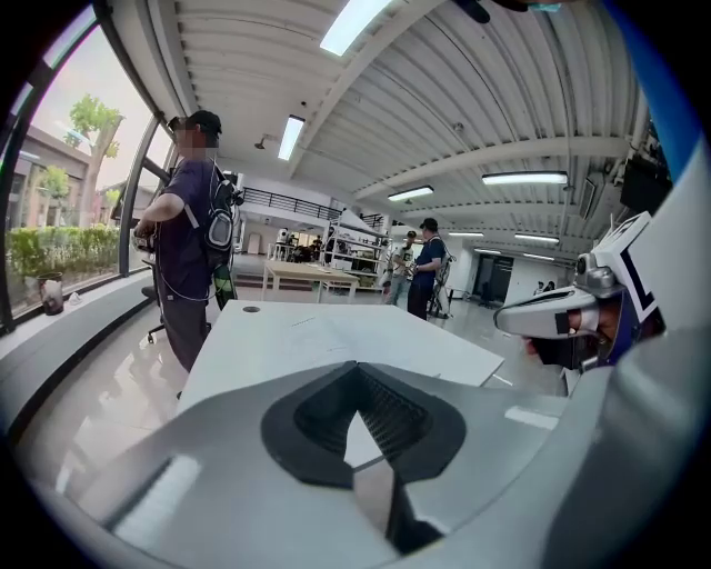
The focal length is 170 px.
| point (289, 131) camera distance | 1.670 m. |
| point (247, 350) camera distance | 0.306 m. |
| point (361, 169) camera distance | 3.192 m. |
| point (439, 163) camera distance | 2.267 m. |
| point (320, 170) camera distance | 3.453 m. |
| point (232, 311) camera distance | 0.457 m. |
